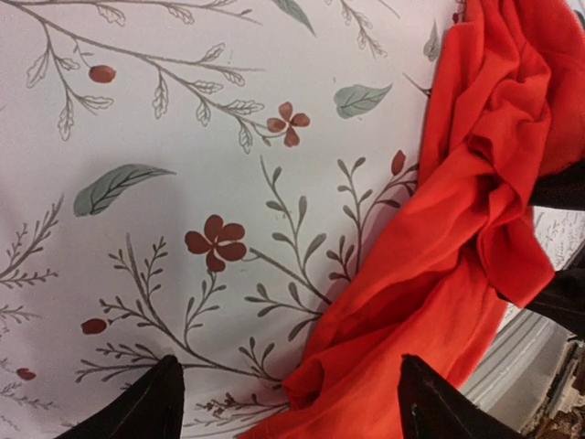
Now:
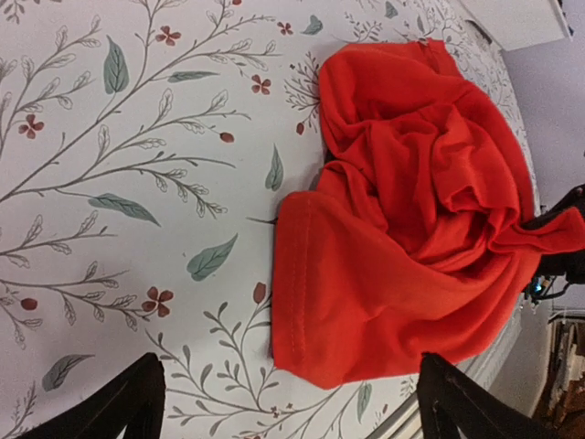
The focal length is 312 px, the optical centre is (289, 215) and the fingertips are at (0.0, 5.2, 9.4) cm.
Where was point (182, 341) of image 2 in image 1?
[301, 189]
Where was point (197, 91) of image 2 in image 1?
out of view
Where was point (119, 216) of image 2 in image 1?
[270, 5]
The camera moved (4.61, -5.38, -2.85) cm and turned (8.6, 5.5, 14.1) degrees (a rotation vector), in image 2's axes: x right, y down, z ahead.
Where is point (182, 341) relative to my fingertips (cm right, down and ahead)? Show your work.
Same point in image 1: (301, 189)
Lens distortion: too large to triangulate
Estimated depth ≈ 13.8 cm
Right of the camera ≈ -5.3 cm
Down from the camera ≈ 6.2 cm
Offset = (right, down, depth) − fingertips = (-5.3, 6.2, 13.8) − (0.0, 5.2, 9.4) = (-5.3, 1.0, 4.4) cm
If I closed now, would that point be between the fingertips? no
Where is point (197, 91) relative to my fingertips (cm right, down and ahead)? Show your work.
Same point in image 1: out of view, so can't triangulate
Estimated depth ≈ 15.2 cm
Right of the camera ≈ -4.9 cm
Down from the camera ≈ -6.6 cm
Offset = (right, down, depth) − fingertips = (-4.9, -6.6, 15.2) − (0.0, 5.2, 9.4) = (-4.9, -11.8, 5.8) cm
If I closed now, would that point be between the fingertips? no
